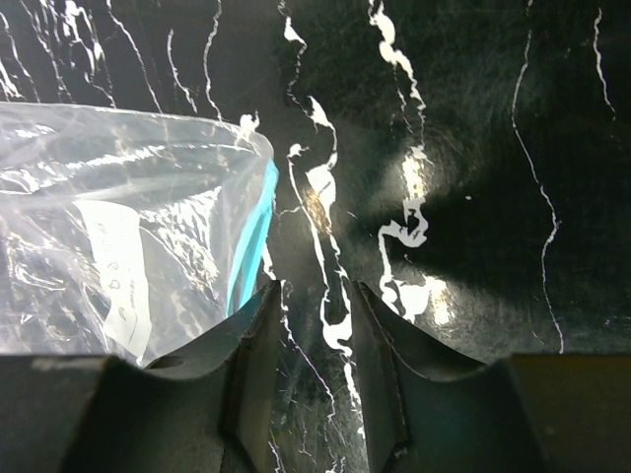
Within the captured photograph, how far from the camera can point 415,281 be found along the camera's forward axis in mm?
159

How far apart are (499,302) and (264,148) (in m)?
0.120

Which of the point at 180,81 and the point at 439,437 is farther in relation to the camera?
the point at 180,81

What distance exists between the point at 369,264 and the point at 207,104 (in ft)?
0.372

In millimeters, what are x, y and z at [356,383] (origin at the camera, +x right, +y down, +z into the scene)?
(19, 73, 197)

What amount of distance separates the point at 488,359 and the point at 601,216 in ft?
0.223

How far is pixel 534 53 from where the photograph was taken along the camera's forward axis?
0.113 m

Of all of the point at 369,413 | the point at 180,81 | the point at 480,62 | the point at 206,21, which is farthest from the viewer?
the point at 180,81

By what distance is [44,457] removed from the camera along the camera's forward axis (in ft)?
0.096

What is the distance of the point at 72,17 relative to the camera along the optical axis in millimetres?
234

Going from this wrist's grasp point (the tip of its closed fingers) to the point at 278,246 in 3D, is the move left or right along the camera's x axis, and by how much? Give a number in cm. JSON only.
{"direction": "left", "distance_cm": 1.9}

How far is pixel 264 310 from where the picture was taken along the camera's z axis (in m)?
0.111

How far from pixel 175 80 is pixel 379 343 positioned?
0.180 m

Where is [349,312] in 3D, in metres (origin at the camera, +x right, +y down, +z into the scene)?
(0.014, 0.034, 0.185)

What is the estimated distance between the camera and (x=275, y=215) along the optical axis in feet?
0.629

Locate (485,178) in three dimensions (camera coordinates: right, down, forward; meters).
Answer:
(0.057, -0.021, 0.131)

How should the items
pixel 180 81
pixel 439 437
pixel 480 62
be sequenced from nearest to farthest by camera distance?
pixel 439 437, pixel 480 62, pixel 180 81

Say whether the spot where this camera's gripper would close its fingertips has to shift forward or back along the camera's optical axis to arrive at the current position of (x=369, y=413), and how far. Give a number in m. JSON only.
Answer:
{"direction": "back", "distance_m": 0.049}

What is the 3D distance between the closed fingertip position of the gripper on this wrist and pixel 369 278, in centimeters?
3.3

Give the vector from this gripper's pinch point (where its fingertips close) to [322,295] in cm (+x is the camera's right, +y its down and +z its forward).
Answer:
(0.3, 0.7, 4.2)

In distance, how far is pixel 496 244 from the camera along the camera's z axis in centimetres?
13.6

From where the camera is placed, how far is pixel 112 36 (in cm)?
21.9

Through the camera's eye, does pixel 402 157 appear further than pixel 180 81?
No

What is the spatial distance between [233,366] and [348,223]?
105 mm

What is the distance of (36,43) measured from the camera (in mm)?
267

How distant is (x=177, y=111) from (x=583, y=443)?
8.66 inches
